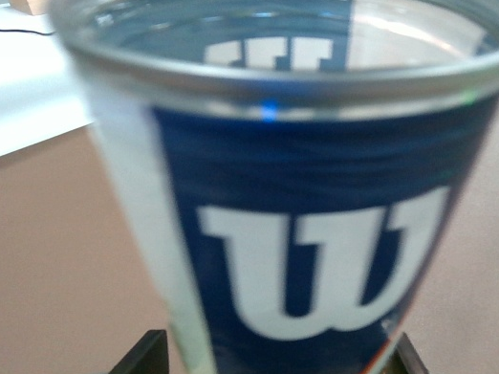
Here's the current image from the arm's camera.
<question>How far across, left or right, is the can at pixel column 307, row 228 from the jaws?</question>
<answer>Right by 0.5 inches</answer>
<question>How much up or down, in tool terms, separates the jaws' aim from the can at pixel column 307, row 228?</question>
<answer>Up by 2.5 inches</answer>
